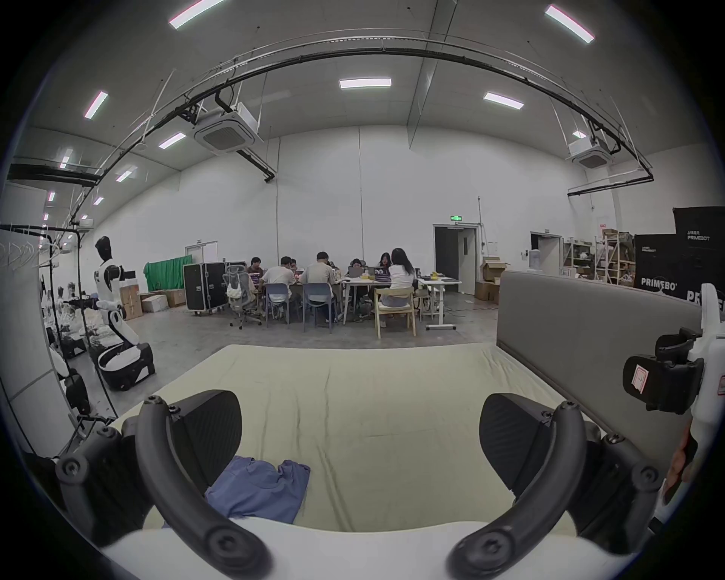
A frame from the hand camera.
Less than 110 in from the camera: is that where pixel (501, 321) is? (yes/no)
yes
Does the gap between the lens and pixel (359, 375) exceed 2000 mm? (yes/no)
no
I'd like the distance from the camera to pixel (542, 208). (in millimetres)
About 5609 mm.
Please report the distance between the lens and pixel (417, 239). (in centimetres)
600.9 cm.
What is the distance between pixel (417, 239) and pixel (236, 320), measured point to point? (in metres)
It's about 5.182 m.
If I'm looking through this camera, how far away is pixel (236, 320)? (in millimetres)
It's 4081 mm away.
